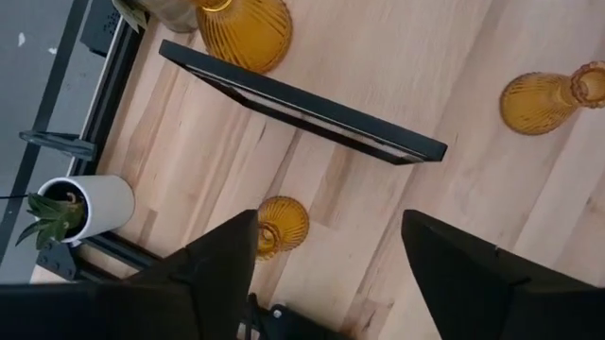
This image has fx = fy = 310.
the surface at (20, 188) camera range: 1.447 m
straight-line distance the surface at (229, 240) to the surface at (366, 326): 0.355 m
the surface at (229, 240) observed depth: 0.079 m
closer one (the surface at (101, 61), the surface at (366, 326)): the surface at (366, 326)
camera-nearest of the surface at (477, 159) and the surface at (62, 76): the surface at (477, 159)
camera range to the surface at (193, 144): 0.400 m
